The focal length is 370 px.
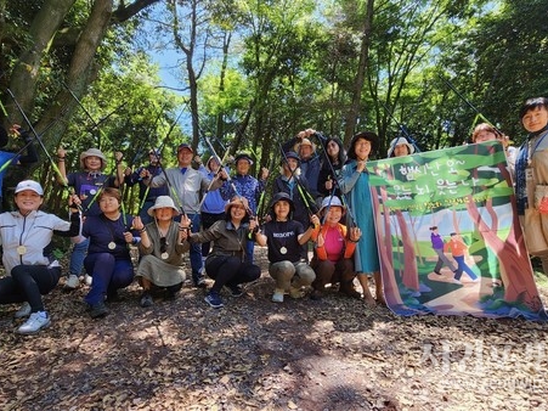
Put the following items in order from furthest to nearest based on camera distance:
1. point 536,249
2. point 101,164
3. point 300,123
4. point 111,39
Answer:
point 300,123
point 111,39
point 101,164
point 536,249

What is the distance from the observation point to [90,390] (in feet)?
9.34

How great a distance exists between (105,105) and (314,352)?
38.8ft

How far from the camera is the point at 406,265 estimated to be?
4.82 m

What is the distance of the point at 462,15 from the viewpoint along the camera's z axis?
53.8ft

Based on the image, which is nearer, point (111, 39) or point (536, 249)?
point (536, 249)

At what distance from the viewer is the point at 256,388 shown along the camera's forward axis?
2971 mm

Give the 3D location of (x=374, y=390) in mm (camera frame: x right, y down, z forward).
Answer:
(804, 1483, 3024)

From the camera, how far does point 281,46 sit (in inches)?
675

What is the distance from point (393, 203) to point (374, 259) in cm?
78

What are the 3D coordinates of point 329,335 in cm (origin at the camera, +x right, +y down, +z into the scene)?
(59, 139, 403)

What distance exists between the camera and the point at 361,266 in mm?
4958

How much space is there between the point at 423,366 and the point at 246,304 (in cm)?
223

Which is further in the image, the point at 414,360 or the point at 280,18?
the point at 280,18

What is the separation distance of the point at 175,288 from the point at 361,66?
9551 mm

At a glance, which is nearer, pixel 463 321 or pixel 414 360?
pixel 414 360

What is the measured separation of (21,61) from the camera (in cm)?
662

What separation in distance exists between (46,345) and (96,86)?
385 inches

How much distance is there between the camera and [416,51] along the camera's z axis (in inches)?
752

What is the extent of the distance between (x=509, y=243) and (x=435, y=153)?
55.1 inches

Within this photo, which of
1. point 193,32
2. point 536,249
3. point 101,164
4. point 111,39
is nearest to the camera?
point 536,249

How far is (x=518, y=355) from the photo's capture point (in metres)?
3.62

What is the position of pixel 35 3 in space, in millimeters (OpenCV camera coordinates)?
(-5493, -4664, 8389)
